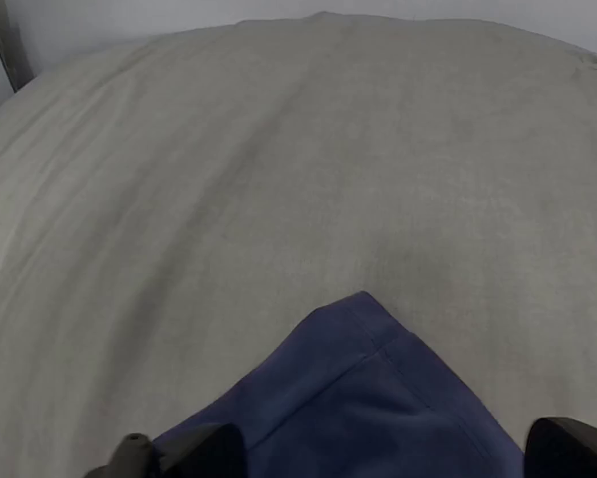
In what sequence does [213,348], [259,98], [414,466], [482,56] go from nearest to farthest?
[414,466] → [213,348] → [259,98] → [482,56]

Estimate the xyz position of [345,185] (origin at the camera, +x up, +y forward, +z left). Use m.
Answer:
(0.032, 0.191, -0.027)

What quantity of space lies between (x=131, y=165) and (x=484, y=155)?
27.3 cm

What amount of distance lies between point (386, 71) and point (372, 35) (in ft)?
0.51

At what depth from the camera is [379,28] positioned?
1.416ft

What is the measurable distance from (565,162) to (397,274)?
0.17 metres

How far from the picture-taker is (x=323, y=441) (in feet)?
0.27

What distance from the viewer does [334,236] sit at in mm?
167

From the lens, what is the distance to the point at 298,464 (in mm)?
79

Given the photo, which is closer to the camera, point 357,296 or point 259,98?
point 357,296

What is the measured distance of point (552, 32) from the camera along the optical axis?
426 millimetres

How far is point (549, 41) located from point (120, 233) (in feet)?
2.32

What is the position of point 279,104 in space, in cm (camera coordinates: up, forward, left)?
(11.7, 27.4, 2.1)

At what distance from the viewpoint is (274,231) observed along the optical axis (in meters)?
0.18

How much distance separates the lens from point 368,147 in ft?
0.70

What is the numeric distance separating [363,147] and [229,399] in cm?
17.5

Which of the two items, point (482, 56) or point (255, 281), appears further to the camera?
point (482, 56)

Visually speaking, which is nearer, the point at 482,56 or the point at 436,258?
the point at 436,258

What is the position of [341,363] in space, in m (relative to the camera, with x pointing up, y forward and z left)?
(-0.049, 0.121, -0.015)

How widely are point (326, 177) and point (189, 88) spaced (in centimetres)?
24.6

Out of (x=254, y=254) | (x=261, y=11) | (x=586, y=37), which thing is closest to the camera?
(x=254, y=254)

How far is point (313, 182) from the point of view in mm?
197

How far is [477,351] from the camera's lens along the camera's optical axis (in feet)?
0.38
